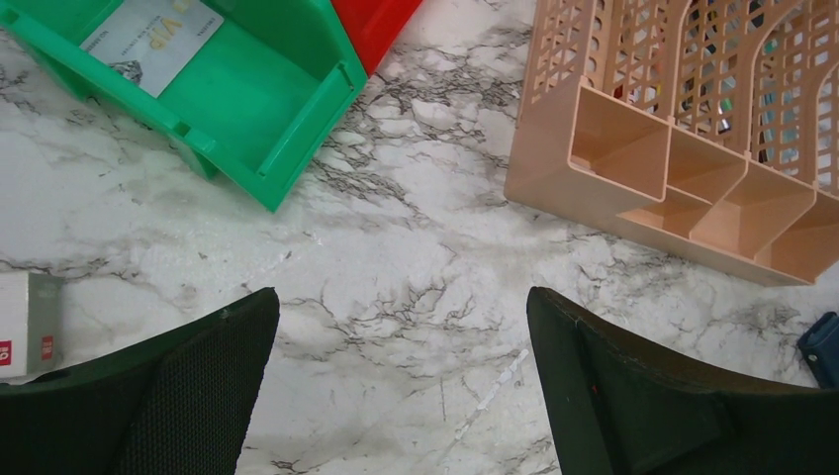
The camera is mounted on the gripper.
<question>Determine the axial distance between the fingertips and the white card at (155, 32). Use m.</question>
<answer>about 0.220 m</answer>
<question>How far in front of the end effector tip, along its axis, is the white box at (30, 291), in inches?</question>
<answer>about 1.8 in</answer>
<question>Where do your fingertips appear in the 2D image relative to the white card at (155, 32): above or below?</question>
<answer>below</answer>
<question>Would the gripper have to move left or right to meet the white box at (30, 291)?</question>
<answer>left</answer>
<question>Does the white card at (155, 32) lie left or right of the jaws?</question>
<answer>left</answer>
